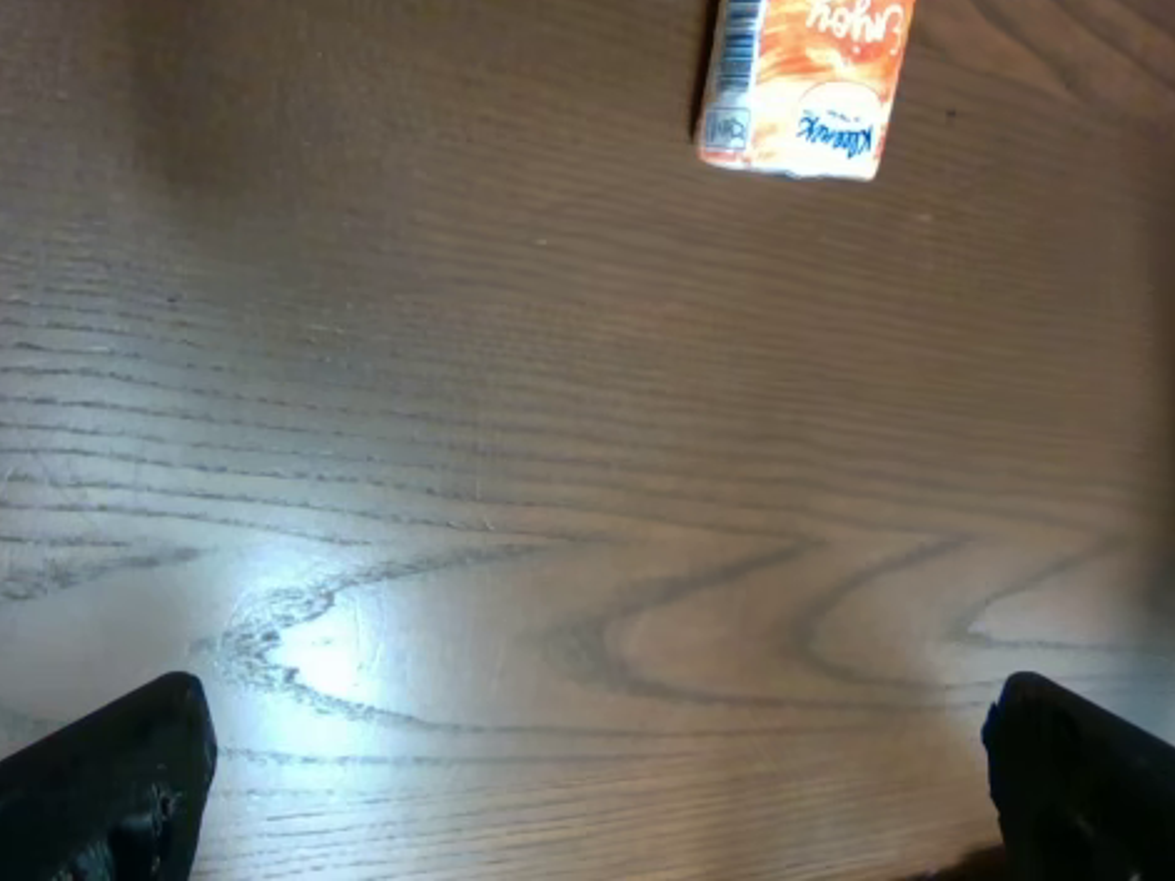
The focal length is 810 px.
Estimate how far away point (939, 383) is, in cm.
33.0
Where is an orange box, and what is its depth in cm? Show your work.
Location: (812, 36)
Edge pixels: (714, 55), (893, 89)
Size in the image = √((893 - 714)² + (89 - 55)²) = 182 px
Physical size ≈ 5.2 cm
Depth = focal length · physical size / size in the image = 810 · 5.2 / 182 = 23.1 cm
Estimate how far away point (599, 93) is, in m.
0.236
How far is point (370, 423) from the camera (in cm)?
24.0
